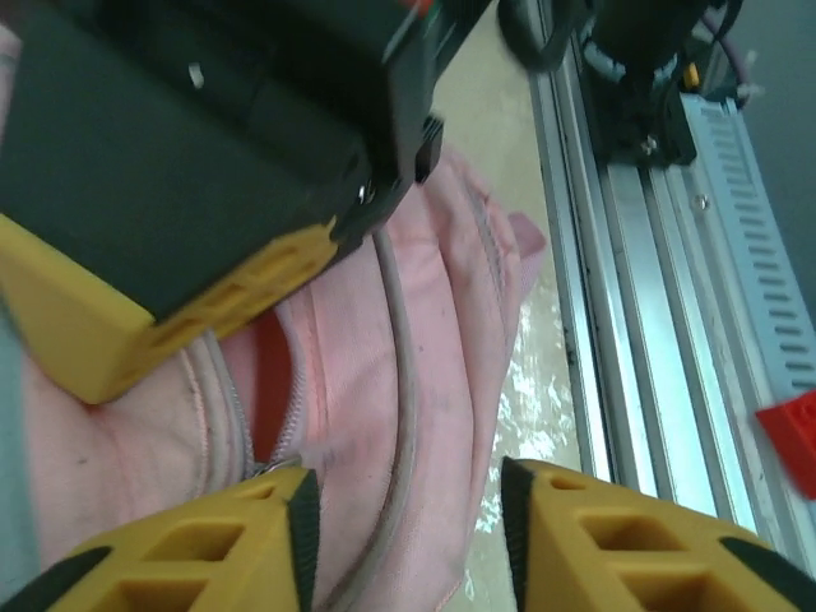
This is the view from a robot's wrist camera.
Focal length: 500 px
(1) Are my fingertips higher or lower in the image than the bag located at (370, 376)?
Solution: Lower.
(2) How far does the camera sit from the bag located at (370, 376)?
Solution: 15.0 centimetres.
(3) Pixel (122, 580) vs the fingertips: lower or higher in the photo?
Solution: Lower.
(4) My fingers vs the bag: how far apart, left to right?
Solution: 1.1 centimetres left.
